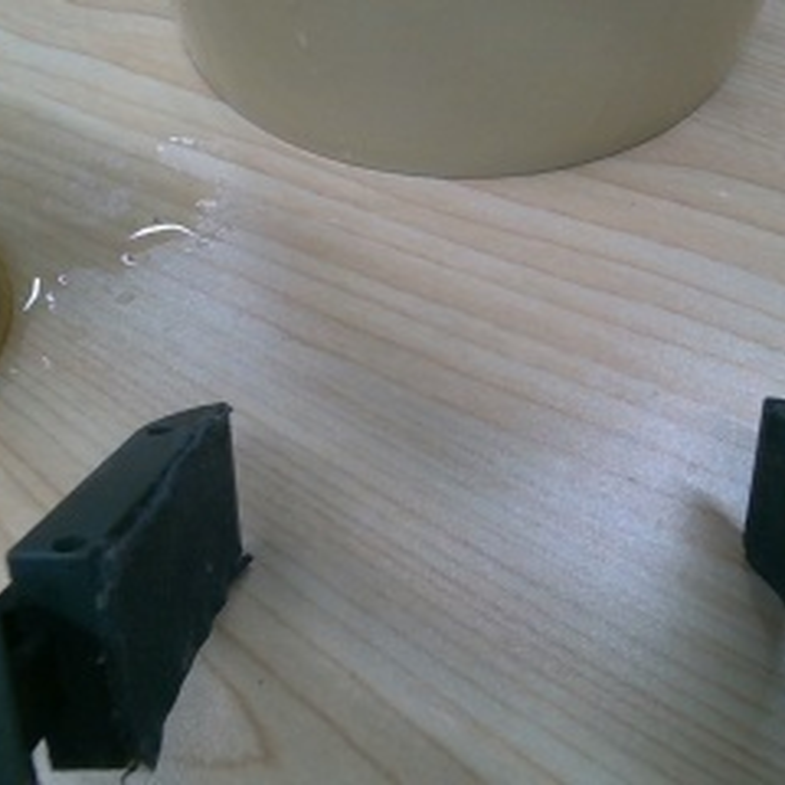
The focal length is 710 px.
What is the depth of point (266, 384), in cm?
11.8
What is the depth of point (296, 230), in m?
0.134
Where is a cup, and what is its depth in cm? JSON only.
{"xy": [453, 89], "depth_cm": 12.3}
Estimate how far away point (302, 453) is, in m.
0.111
